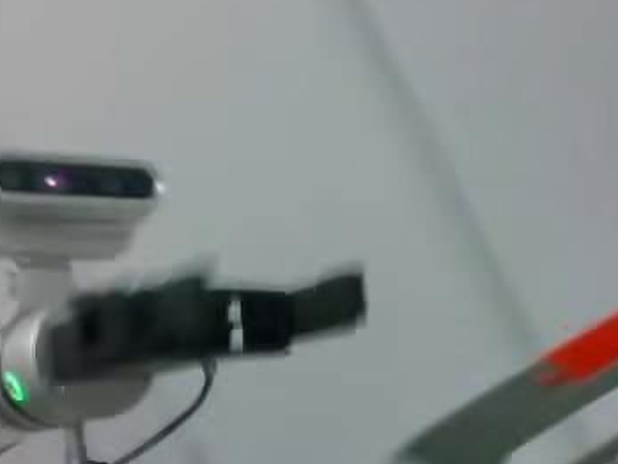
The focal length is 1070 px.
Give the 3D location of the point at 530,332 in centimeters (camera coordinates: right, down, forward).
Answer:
(17.9, 8.1, 85.9)

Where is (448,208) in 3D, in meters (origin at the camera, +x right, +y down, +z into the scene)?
(0.114, -0.020, 0.875)

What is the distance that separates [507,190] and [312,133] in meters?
0.166

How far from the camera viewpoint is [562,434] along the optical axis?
879mm

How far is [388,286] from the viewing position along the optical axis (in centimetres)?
86.7

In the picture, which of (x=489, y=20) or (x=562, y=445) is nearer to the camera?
(x=489, y=20)

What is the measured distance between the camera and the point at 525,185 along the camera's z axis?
0.768m

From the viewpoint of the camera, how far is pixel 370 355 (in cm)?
86.3

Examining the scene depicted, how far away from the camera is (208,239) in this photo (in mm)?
843

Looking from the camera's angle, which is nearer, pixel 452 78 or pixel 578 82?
pixel 578 82

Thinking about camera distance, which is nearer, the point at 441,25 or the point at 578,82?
the point at 578,82

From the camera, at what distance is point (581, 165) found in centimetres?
70.3

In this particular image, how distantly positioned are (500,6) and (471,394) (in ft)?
1.063

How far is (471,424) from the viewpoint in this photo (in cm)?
55.9

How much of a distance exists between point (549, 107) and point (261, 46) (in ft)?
0.837

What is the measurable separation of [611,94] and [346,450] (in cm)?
36.6

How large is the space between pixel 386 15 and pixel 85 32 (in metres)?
0.229

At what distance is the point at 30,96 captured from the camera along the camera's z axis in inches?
32.44

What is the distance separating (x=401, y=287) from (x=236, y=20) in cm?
24.8

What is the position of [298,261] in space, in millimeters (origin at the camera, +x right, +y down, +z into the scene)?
(-9, 23, 856)

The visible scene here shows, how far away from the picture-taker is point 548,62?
69.0 cm
